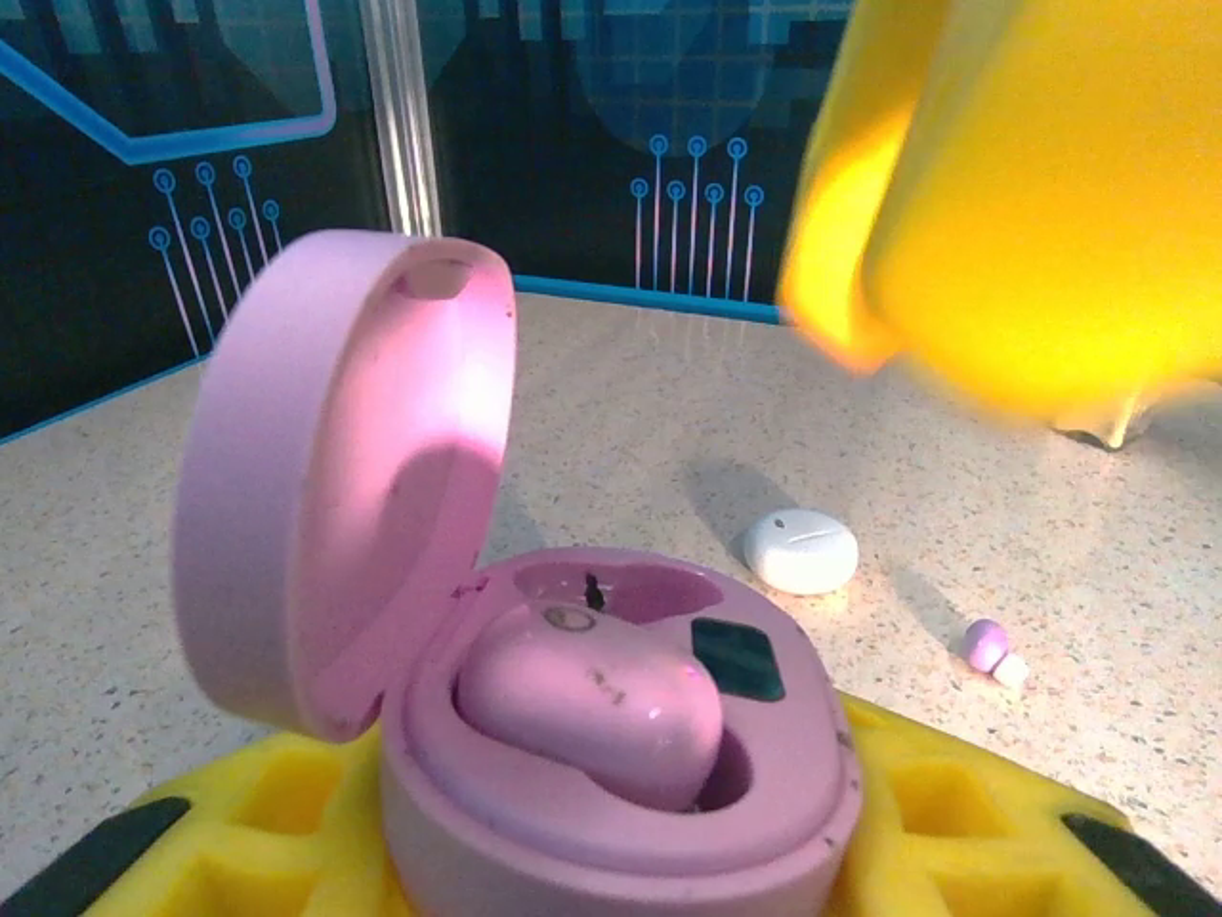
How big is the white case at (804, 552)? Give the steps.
Actual size ≈ 5.1 cm
Opposite edges: (739, 552), (858, 552)
Size in the image = 858 - 739 = 119 px
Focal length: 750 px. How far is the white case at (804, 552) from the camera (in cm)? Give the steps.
Distance = focal length · actual size / size in the image = 750 · 5.1 / 119 = 32.1 cm
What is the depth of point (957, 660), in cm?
28.7
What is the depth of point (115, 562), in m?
0.348
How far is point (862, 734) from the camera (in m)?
0.071
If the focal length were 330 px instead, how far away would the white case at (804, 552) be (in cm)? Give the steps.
Distance = focal length · actual size / size in the image = 330 · 5.1 / 119 = 14.1 cm
